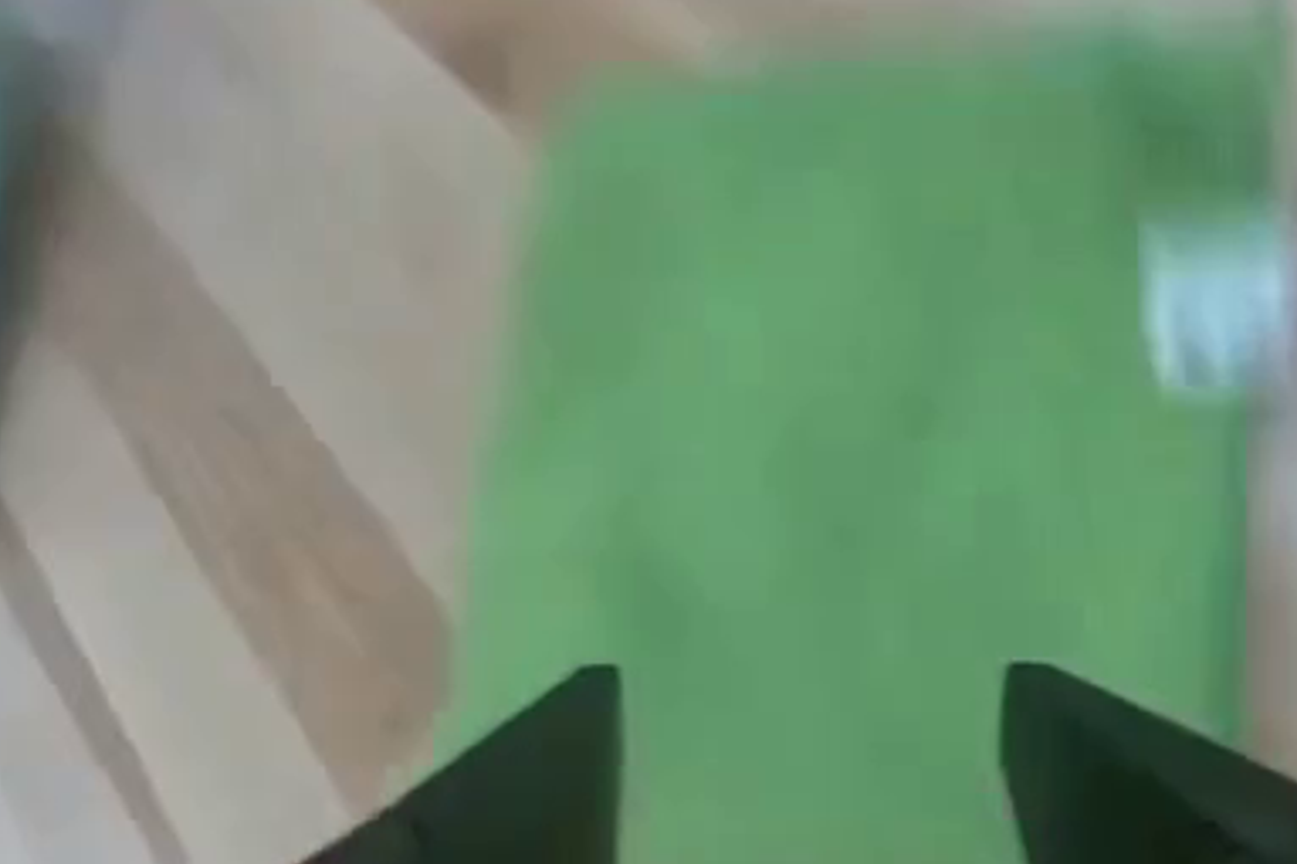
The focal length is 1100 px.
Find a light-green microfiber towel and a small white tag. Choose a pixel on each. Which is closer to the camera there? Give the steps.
Light-green microfiber towel: pixel (851, 476), depth ≈ 20.3 cm
Small white tag: pixel (1220, 265), depth ≈ 17.6 cm
Comparison: 17.6 < 20.3
Answer: small white tag
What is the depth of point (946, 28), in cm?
21.6
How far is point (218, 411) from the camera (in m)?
0.285
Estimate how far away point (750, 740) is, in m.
0.202
